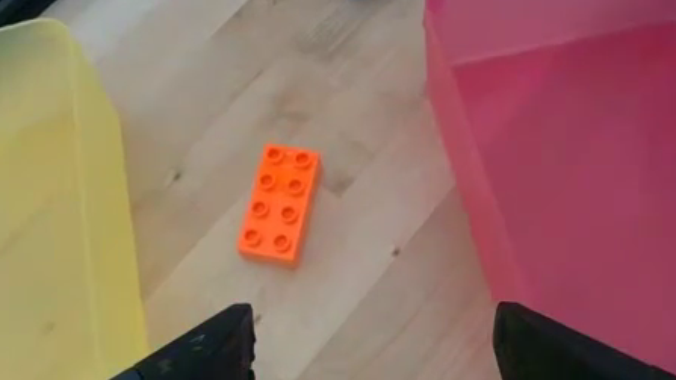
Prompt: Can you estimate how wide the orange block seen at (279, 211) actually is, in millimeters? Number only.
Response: 32

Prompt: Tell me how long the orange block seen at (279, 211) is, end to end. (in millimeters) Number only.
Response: 64

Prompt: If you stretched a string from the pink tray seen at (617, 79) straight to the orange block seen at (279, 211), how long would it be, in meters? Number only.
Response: 0.217

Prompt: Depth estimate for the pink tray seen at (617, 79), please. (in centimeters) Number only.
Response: 29.1

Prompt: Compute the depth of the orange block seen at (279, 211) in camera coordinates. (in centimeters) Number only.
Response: 26.1

